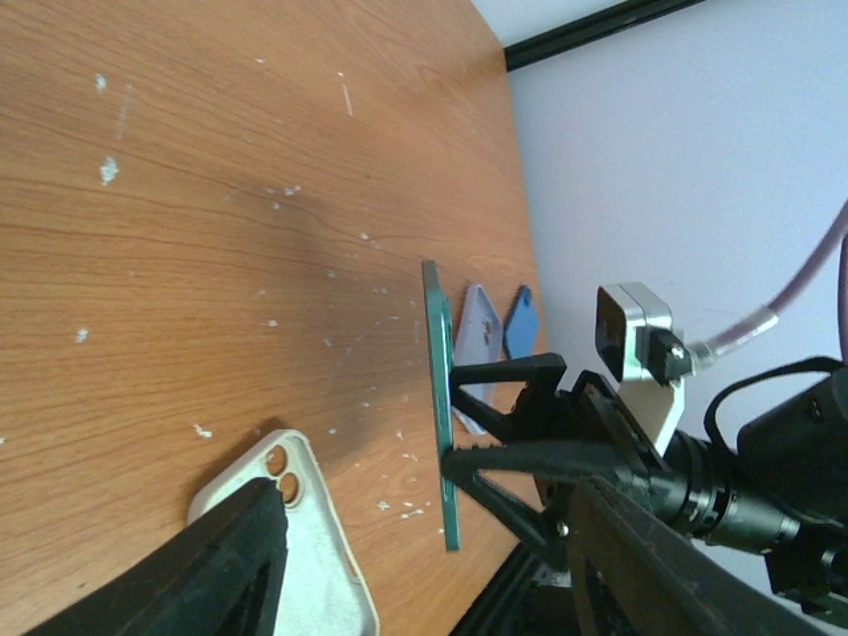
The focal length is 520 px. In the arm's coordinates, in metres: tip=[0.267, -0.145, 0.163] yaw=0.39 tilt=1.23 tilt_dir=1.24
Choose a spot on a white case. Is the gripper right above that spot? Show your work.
White case: at (318, 573)
Going straight down, the gripper lands: left of the image
Offset right in the image: about 0.164 m
Offset up in the image: about -0.033 m
Image right, in the arm's axes = (cos(yaw), sin(yaw)) = (cos(0.39), sin(0.39)) = (0.925, 0.380)
Image up, in the arm's axes = (-sin(yaw), cos(yaw)) = (-0.380, 0.925)
Move = offset right * image right + offset up * image up = 0.164 * (0.925, 0.380) + (-0.033) * (-0.380, 0.925) = (0.164, 0.032) m
Goal = tip + move = (0.267, -0.145) + (0.164, 0.032) = (0.431, -0.113) m
Distance to move = sqrt(0.164^2 + 0.032^2) = 0.167 m
Lined up (within 0.02 m)? 0.167 >= 0.02, so no
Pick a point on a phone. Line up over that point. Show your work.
Phone: at (437, 411)
Going straight down, the gripper lands: left of the image
Offset right in the image: about 0.129 m
Offset up in the image: about 0.044 m
Image right, in the arm's axes = (cos(yaw), sin(yaw)) = (cos(0.39), sin(0.39)) = (0.925, 0.380)
Image up, in the arm's axes = (-sin(yaw), cos(yaw)) = (-0.380, 0.925)
Move = offset right * image right + offset up * image up = 0.129 * (0.925, 0.380) + 0.044 * (-0.380, 0.925) = (0.103, 0.090) m
Goal = tip + move = (0.267, -0.145) + (0.103, 0.090) = (0.370, -0.055) m
Distance to move = sqrt(0.103^2 + 0.090^2) = 0.137 m
Lined up before the move (within 0.02 m)? 0.137 >= 0.02, so no
